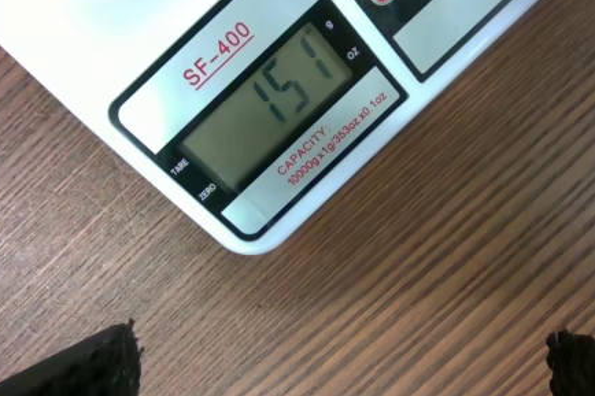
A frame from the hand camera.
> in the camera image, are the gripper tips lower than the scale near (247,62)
Yes.
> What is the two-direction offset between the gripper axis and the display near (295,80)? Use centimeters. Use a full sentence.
It's 1.7 centimeters left and 4.5 centimeters up in the gripper's frame.
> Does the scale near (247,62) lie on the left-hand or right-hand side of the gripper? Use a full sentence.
With respect to the fingers, the scale near (247,62) is located on the left.
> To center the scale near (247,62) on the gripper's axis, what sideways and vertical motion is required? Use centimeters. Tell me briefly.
Move the gripper 3.0 centimeters left and 5.1 centimeters up.
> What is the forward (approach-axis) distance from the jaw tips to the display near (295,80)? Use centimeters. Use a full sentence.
Only counting the approach direction, the display near (295,80) is forward of the fingertip plane by 6.0 centimeters.
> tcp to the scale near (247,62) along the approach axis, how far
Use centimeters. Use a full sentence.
Along where the gripper points, the separation between its tips and the scale near (247,62) is 5.8 centimeters.
